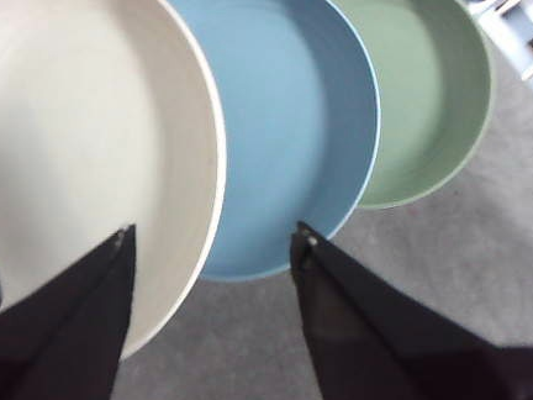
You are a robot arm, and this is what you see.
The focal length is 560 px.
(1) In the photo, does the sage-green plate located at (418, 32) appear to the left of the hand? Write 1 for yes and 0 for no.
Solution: 0
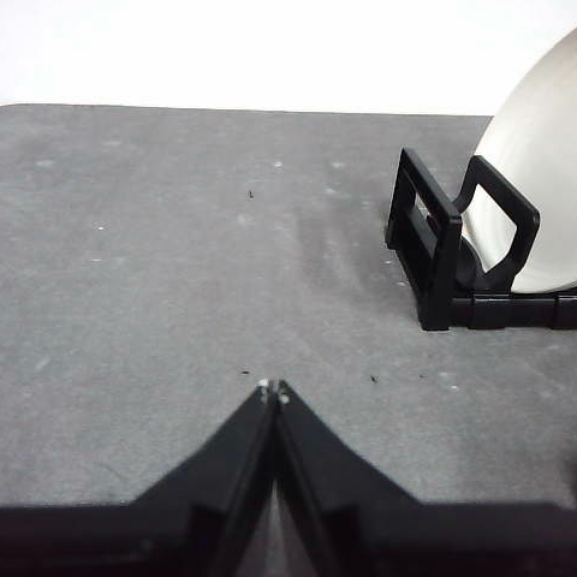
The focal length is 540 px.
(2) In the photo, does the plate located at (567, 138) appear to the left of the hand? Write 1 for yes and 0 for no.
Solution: 0
